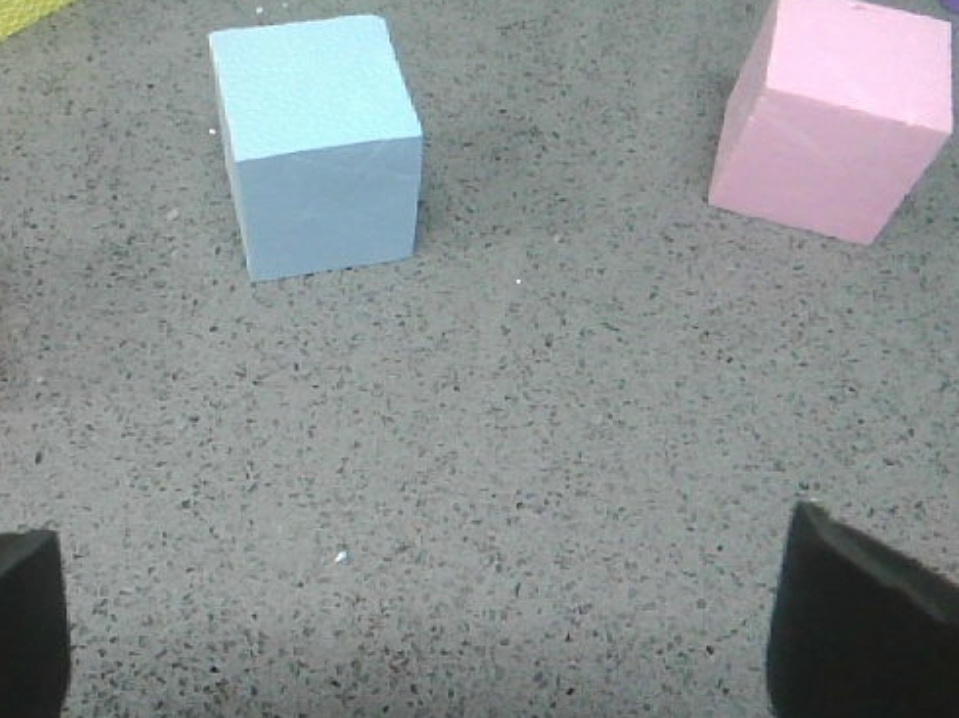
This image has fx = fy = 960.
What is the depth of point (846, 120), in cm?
32.4
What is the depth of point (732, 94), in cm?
38.9
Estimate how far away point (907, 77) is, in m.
0.33
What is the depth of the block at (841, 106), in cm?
33.5
